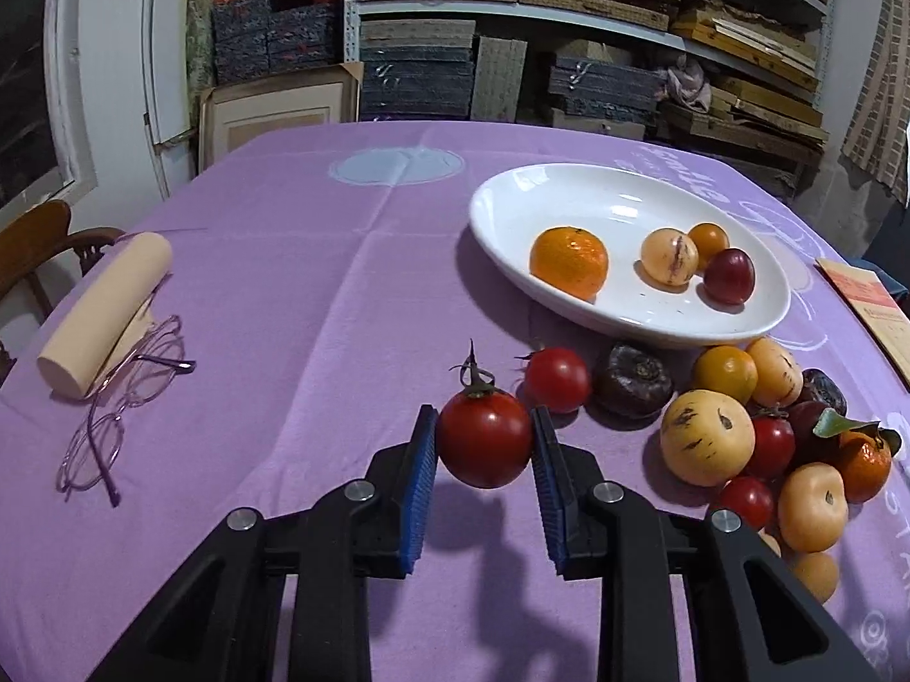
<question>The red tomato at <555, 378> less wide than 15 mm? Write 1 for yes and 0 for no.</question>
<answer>0</answer>
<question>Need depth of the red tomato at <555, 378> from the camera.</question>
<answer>About 17.2 cm</answer>
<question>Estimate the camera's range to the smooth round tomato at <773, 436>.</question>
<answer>About 14.4 cm</answer>
